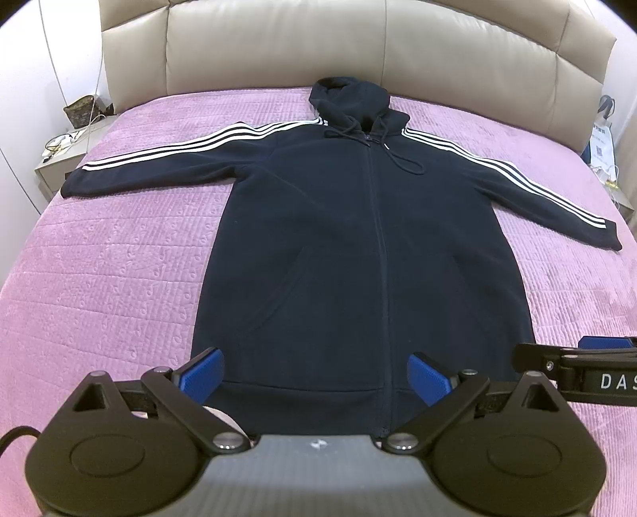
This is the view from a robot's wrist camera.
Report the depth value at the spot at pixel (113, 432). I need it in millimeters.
51
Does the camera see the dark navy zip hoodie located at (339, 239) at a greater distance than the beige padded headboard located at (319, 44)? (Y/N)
N.
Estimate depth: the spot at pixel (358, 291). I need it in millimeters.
397
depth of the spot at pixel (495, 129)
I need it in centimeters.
73.8
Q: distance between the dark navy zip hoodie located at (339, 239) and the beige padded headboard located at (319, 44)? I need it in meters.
0.668
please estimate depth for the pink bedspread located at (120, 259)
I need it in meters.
0.425
